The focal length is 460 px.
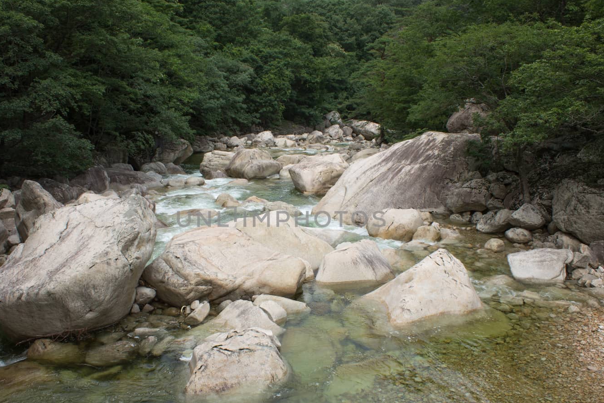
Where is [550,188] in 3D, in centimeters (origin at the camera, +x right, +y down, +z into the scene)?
(628, -31, 1191)

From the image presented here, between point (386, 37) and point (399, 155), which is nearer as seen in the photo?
point (399, 155)

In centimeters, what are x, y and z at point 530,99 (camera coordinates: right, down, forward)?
(484, -215, 1002)

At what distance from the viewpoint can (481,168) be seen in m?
13.8

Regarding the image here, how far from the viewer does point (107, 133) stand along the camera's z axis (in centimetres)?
1842

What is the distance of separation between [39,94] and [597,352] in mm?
13332

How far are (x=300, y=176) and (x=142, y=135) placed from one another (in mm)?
7314

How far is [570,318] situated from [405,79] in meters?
15.6

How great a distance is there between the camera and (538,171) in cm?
1275

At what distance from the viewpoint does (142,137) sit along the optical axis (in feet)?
61.1

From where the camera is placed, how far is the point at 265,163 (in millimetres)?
18839

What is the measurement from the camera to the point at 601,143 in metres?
10.7

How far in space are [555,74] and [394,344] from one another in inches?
253

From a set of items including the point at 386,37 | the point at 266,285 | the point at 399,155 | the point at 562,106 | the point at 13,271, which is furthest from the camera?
the point at 386,37

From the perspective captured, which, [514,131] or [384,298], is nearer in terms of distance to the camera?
[384,298]

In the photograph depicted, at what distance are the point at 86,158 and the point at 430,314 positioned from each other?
39.2ft

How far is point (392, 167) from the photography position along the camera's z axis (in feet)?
45.0

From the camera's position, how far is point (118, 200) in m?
7.24

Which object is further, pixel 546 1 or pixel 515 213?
pixel 546 1

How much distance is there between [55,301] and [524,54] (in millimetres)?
11807

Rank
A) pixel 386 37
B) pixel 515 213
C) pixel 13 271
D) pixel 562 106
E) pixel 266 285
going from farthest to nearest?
pixel 386 37 → pixel 515 213 → pixel 562 106 → pixel 266 285 → pixel 13 271

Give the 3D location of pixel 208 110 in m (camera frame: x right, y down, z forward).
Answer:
(-5.64, -5.46, 27.33)

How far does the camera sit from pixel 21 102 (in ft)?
38.2
